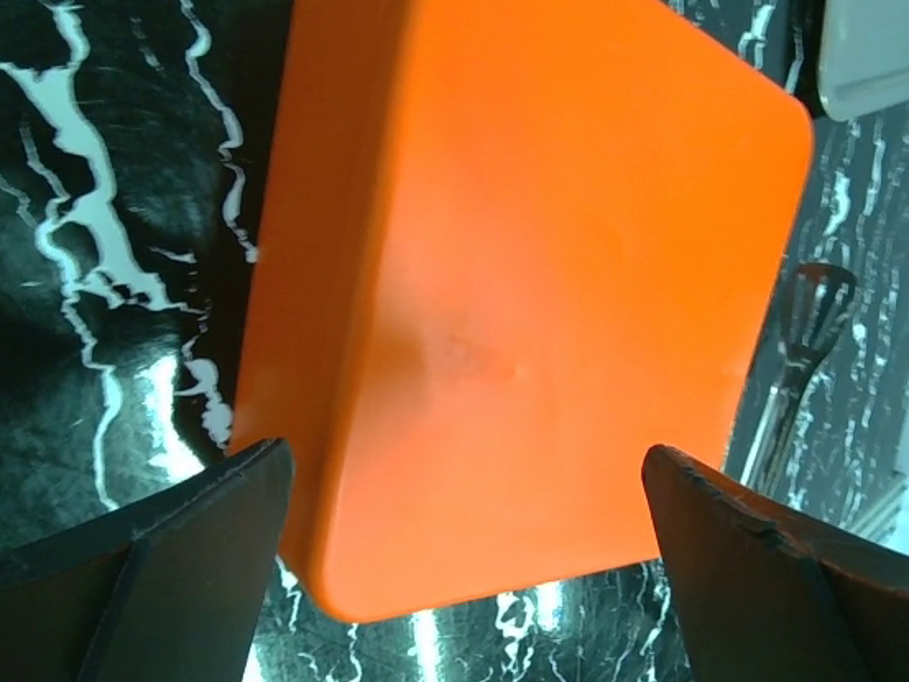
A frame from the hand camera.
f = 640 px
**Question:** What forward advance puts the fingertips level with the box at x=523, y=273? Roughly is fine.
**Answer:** about 51 millimetres

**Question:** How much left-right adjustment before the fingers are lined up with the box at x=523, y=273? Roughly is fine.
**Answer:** right: 14 millimetres

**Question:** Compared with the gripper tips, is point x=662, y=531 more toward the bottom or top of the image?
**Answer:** bottom

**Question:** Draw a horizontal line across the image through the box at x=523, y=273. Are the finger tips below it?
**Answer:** yes

